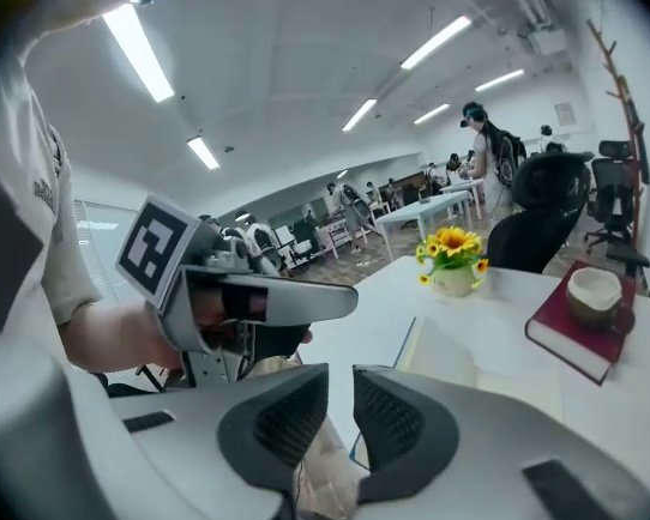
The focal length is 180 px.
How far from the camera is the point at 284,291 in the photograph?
121 mm

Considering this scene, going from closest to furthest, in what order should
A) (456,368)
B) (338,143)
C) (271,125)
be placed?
(456,368) → (271,125) → (338,143)

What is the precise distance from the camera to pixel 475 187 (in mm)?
2758

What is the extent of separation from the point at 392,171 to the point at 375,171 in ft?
1.897

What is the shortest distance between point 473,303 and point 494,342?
127mm

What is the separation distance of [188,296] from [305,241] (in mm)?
4176

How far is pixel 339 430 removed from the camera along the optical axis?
220 millimetres

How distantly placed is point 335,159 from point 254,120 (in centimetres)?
216.1

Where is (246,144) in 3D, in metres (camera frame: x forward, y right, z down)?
(3.743, -1.885, -2.743)

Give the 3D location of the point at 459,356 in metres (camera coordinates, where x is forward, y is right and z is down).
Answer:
(0.244, 0.241, 0.172)

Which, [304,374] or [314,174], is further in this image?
[314,174]

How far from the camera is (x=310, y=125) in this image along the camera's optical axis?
3.964 m

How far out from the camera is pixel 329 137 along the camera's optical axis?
4.165 m

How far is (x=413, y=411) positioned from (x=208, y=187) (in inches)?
198.88

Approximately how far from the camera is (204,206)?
12.817ft

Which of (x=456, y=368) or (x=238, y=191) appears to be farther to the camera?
(x=238, y=191)

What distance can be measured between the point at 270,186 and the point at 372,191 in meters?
2.838

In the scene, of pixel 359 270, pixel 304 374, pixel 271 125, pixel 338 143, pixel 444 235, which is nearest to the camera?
pixel 304 374

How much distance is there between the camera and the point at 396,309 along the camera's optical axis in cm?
45.8

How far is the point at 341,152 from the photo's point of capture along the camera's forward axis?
4.379 meters

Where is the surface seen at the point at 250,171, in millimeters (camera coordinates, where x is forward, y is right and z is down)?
(4004, -1821, -2130)

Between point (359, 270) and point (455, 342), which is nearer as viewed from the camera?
point (455, 342)

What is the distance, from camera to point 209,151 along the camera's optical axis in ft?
7.924
